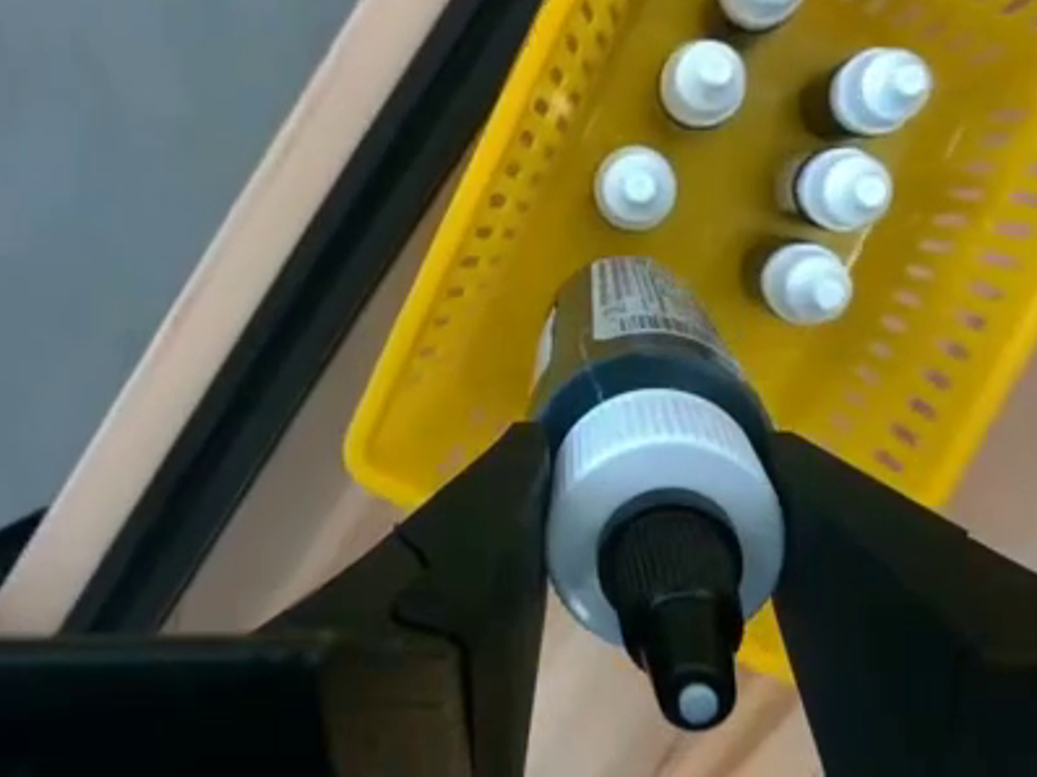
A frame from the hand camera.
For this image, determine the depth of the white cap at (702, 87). 17.4 cm
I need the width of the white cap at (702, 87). 1.7 cm
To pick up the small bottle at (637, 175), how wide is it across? 1.7 cm
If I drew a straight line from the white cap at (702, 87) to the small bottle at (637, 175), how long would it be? 2.3 cm
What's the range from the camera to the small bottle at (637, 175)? 17.6 cm
